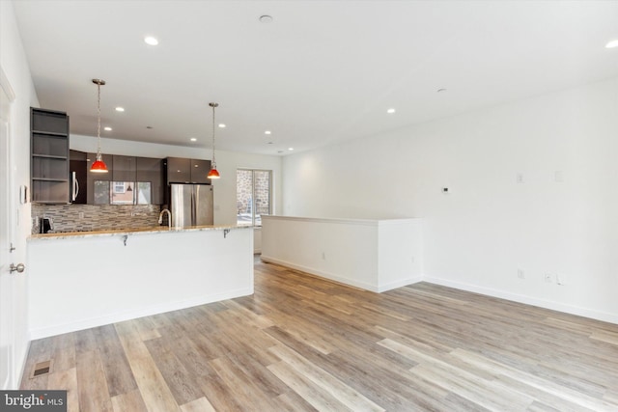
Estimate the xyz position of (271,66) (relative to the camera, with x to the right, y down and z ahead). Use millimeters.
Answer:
(-366, -1380, 3186)

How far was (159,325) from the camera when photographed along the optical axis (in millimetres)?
3475

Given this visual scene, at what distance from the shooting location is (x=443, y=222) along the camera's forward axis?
5.06 meters

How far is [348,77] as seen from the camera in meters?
3.48

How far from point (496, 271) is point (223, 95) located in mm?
4313

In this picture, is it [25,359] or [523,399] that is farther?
[25,359]

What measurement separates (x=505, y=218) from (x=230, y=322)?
12.3 feet

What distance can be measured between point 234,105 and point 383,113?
2.16 meters

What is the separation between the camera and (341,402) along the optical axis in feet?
7.02

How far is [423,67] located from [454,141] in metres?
2.07

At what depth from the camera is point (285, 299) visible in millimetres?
4379

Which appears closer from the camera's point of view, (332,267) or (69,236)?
(69,236)

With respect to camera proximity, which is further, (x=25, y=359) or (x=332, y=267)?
(x=332, y=267)

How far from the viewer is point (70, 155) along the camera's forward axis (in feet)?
18.1

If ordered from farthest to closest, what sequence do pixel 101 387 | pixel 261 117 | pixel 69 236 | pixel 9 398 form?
pixel 261 117, pixel 69 236, pixel 101 387, pixel 9 398

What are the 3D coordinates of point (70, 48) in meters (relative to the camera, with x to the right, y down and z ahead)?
(-2.06, -1.36, 2.80)

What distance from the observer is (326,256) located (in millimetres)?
5578

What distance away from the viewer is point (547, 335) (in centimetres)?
319

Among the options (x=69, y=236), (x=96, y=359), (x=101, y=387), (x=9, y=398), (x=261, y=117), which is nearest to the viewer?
(x=9, y=398)

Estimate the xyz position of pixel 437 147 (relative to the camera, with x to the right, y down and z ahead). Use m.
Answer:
(2.05, -0.94, 5.14)

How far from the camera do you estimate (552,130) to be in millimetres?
3934

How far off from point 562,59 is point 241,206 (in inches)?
275

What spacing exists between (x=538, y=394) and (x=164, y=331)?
3.25 m
